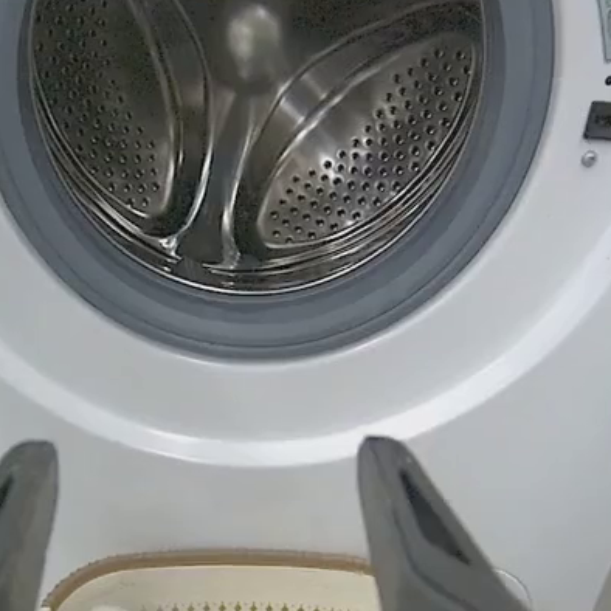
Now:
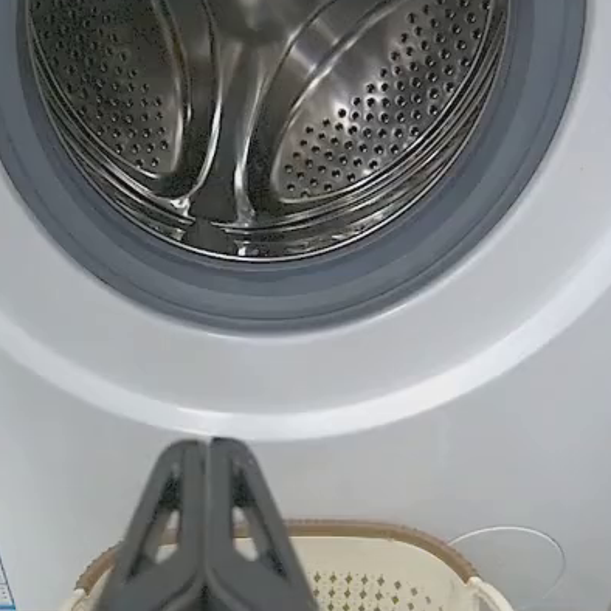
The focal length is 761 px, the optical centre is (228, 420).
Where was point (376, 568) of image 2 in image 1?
[343, 602]
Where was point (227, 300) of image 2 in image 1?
[209, 326]
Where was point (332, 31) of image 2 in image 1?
[320, 87]
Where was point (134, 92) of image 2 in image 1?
[128, 134]
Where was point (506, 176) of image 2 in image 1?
[477, 218]
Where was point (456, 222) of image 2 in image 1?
[430, 260]
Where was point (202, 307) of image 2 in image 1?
[182, 332]
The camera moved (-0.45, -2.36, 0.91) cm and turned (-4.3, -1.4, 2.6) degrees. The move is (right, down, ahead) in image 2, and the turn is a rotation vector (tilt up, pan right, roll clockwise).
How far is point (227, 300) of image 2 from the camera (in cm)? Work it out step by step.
Same point in image 1: (209, 326)
Lens distortion: small
With the camera's turn undone = (209, 326) rotated by (4.3, 1.4, -2.6) degrees = (222, 268)
Shift in y = 268 − 300 = -32 px
Pixels from centre = 268 − 420 = -152 px
Depth = (focal length × move down − pixels from centre × move ahead) / shift = (761 × (-2.36) − (-152) × 0.91) / (-32) = (-1795.96 − (-138.32)) / (-32) = -1657.64 / (-32) = 51.8 cm
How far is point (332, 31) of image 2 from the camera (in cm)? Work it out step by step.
Same point in image 1: (320, 87)
Lens distortion: small
With the camera's turn undone = (320, 87) rotated by (4.3, 1.4, -2.6) degrees = (326, 11)
Shift in y = 11 − 31 = -20 px
Pixels from centre = 11 − 420 = -409 px
Depth = (focal length × move down − pixels from centre × move ahead) / shift = (761 × (-2.36) − (-409) × 0.91) / (-20) = (-1795.96 − (-372.19)) / (-20) = -1423.77 / (-20) = 71.2 cm
